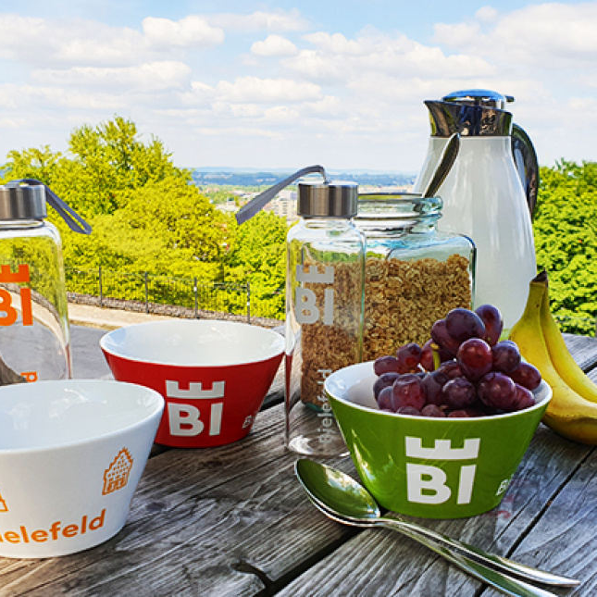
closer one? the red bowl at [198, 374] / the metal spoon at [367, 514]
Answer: metal spoon
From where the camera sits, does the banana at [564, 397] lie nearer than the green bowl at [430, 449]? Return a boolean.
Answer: false
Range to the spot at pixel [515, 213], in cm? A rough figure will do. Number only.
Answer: 84
